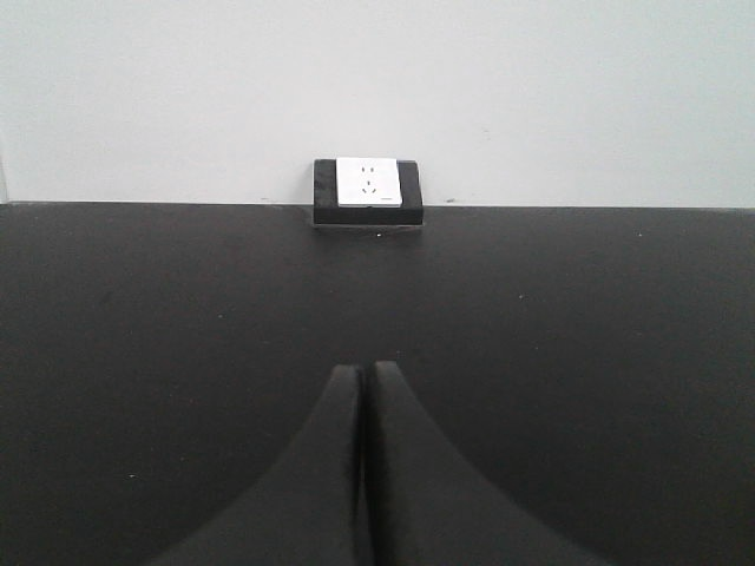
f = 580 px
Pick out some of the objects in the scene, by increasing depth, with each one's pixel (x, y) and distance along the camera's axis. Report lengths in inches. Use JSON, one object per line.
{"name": "black box", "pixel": [327, 211], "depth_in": 29.9}
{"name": "white power socket", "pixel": [360, 182], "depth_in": 30.9}

